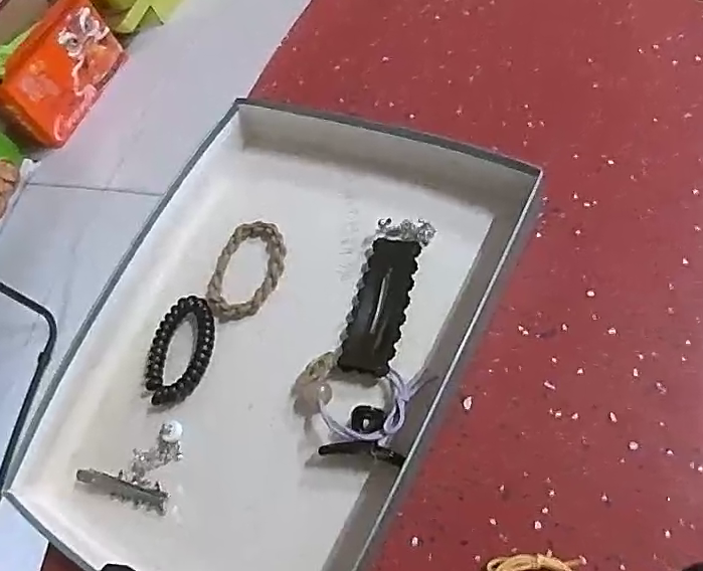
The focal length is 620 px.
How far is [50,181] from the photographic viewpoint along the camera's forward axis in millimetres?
1382

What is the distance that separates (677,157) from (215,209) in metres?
0.295

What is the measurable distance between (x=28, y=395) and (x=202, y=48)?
2.999 feet

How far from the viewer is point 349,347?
0.319m

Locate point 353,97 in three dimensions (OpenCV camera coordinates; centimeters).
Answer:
(0.0, -13.4, 42.5)

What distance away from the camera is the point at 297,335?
339mm

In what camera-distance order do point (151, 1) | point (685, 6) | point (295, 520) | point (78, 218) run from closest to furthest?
point (295, 520) < point (685, 6) < point (78, 218) < point (151, 1)

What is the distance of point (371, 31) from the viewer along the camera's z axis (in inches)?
18.04

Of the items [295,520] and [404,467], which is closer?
[404,467]

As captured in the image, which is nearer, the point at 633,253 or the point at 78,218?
the point at 633,253

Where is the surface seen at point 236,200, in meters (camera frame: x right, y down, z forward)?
(-0.075, -0.057, 0.399)

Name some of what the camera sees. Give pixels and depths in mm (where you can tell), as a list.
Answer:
- purple tie [370,413]
- black coil tie [179,353]
- white tray [506,212]
- black clip [377,305]: 328 mm
- silver clip [124,489]: 316 mm
- braided band [246,267]

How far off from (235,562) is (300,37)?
389 millimetres

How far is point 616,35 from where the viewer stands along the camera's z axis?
0.402 metres

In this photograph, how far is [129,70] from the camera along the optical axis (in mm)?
1508

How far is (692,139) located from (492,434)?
23.2 cm

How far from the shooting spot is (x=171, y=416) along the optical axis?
0.337 meters

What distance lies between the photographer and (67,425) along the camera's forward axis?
1.133 feet
